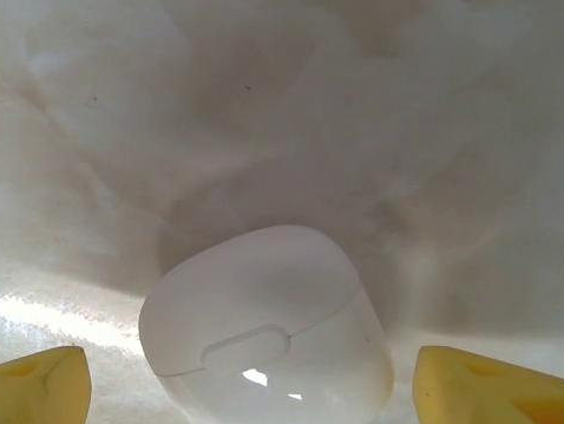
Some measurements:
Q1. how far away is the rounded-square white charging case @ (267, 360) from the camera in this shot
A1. It's roughly 8.5 cm from the lens.

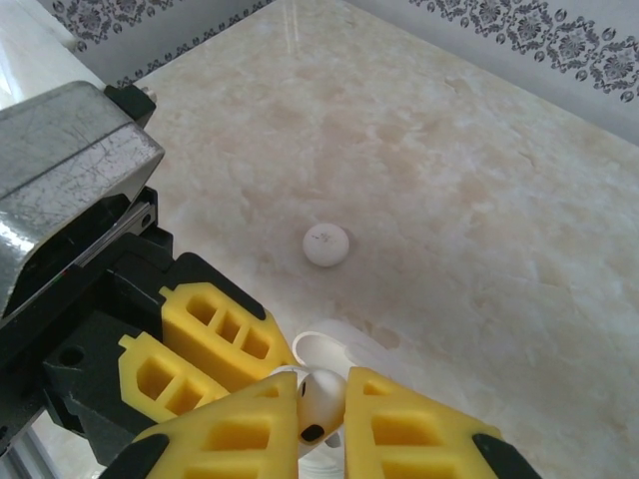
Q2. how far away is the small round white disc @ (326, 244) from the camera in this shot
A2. It's roughly 41.7 cm from the lens.

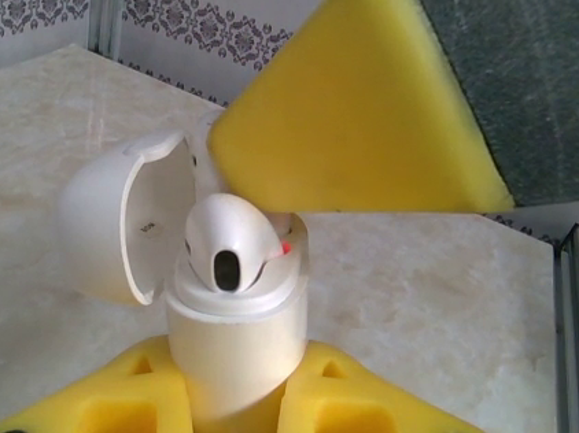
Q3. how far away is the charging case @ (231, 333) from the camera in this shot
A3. It's roughly 7.1 cm from the lens.

